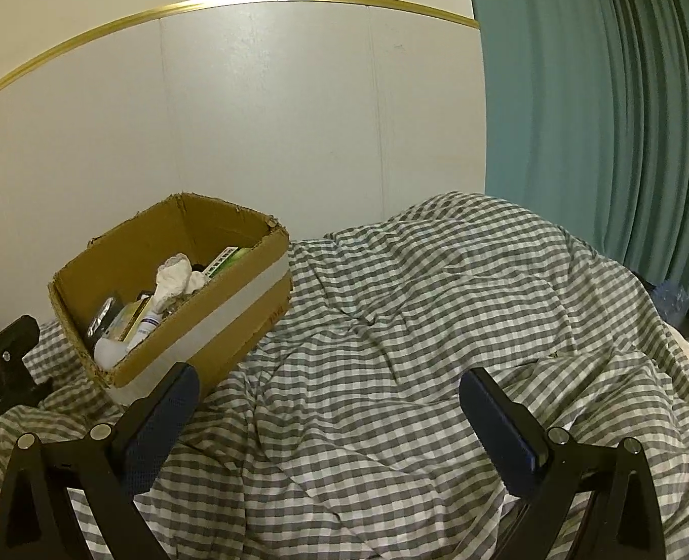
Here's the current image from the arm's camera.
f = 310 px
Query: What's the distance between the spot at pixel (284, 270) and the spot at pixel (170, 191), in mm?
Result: About 298 millimeters, straight-line.
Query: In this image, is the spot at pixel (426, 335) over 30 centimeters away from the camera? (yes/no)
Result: Yes.
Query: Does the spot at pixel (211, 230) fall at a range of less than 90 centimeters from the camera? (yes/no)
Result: Yes.
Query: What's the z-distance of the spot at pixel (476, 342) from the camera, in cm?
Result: I'd estimate 39.1 centimeters.
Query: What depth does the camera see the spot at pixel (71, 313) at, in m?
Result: The depth is 0.320 meters.
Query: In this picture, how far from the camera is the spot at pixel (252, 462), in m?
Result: Estimated at 0.289 meters.
